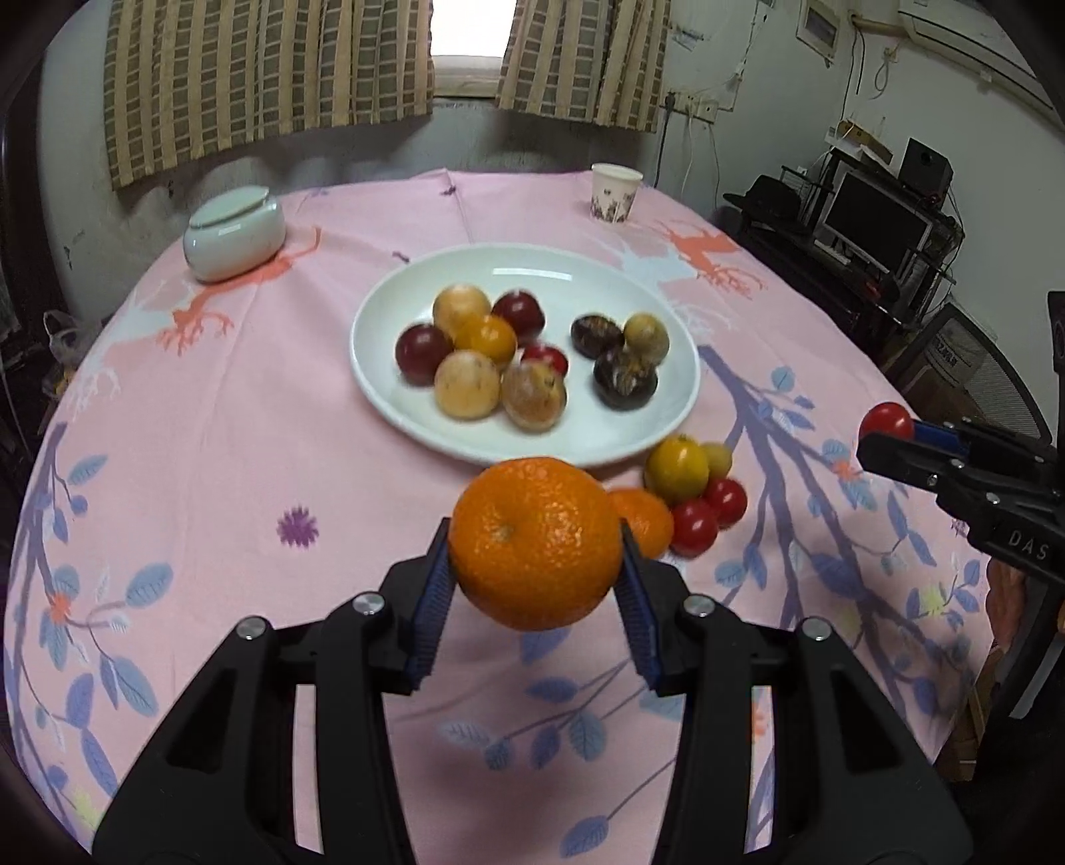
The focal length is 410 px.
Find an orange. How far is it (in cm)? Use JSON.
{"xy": [534, 539], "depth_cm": 8.9}
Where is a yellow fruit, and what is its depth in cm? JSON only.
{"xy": [678, 470], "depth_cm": 21.6}
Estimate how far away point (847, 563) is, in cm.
21.2
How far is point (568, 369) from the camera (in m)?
0.301
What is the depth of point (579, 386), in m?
0.290
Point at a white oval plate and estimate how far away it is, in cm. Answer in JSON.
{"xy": [571, 287], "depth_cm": 36.7}
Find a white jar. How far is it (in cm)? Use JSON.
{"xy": [238, 229], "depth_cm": 32.8}
